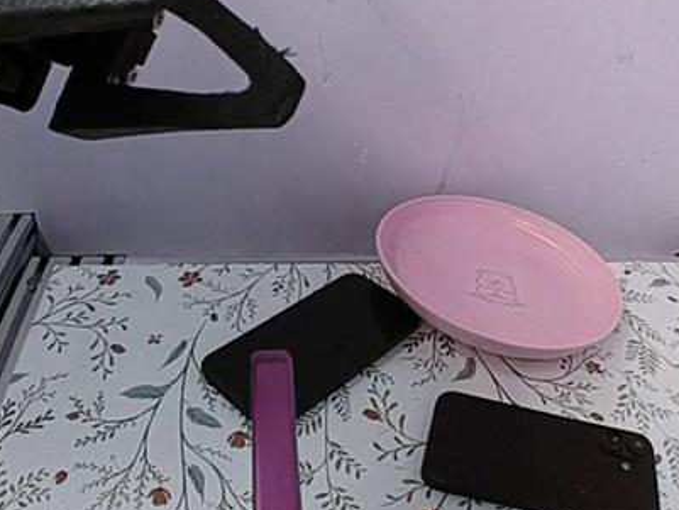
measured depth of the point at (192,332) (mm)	376
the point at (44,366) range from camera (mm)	332
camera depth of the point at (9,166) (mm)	449
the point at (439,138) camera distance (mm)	495
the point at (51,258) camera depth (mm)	454
